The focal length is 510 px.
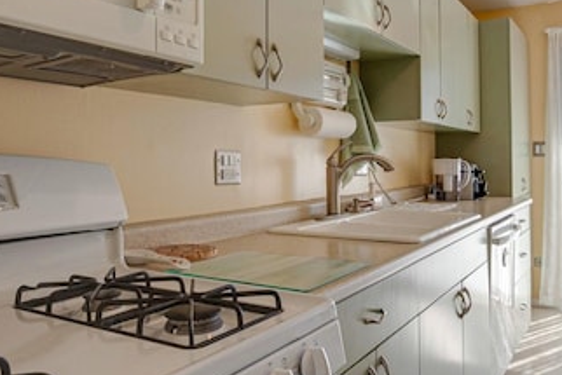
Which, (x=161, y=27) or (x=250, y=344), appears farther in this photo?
(x=161, y=27)

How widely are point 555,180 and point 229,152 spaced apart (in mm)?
3013

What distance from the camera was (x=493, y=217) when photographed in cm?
226

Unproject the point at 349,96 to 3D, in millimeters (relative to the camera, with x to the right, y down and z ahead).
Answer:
(323, -421, 2311)

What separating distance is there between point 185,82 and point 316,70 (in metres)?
0.47

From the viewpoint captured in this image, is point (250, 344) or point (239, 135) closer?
point (250, 344)

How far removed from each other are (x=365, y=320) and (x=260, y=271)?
10.1 inches

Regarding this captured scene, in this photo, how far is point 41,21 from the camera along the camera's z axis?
77 centimetres

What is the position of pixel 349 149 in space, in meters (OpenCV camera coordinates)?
(0.31, -0.17, 2.22)

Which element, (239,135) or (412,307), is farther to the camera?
(239,135)

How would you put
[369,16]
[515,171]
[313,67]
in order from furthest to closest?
[515,171], [369,16], [313,67]

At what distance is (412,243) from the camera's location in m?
1.48

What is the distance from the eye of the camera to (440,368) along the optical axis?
1.62 meters

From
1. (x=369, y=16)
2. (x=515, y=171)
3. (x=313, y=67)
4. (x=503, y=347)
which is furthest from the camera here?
(x=515, y=171)

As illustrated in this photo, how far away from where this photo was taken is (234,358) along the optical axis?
698 millimetres

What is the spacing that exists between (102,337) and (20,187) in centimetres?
41

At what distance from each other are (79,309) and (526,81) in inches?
147

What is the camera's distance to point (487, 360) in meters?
2.19

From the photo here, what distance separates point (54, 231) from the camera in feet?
3.44

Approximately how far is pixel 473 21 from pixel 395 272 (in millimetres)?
2638

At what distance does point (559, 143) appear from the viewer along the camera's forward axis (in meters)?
3.69

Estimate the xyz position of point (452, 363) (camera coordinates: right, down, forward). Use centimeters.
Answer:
(59, 59, 173)

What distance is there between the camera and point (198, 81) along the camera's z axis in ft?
4.05
